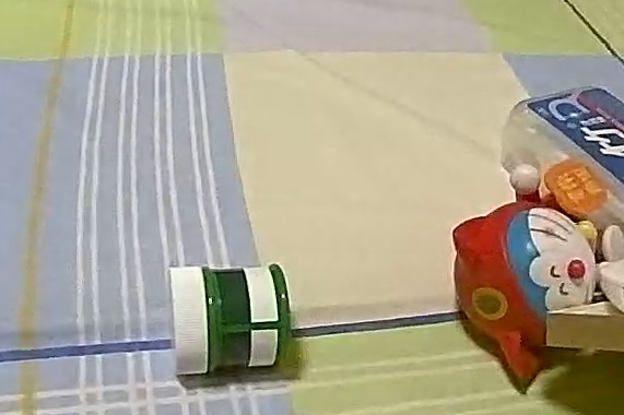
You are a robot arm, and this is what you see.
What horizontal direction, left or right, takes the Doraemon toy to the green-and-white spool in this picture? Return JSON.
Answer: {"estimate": "left"}
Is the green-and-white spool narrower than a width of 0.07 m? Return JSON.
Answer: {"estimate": true}
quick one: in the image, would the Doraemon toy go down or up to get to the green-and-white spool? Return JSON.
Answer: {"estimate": "down"}
